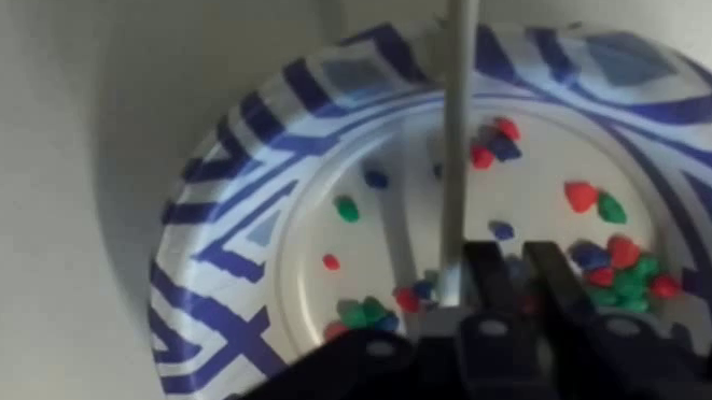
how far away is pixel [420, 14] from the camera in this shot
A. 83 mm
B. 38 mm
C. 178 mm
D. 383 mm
C.
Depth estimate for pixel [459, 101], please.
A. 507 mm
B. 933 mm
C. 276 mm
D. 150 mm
D.
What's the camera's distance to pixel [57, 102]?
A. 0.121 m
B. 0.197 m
B.
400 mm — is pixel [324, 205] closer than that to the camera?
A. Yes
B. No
A.
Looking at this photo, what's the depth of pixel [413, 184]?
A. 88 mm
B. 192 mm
B.
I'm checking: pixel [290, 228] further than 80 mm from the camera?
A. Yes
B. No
A.
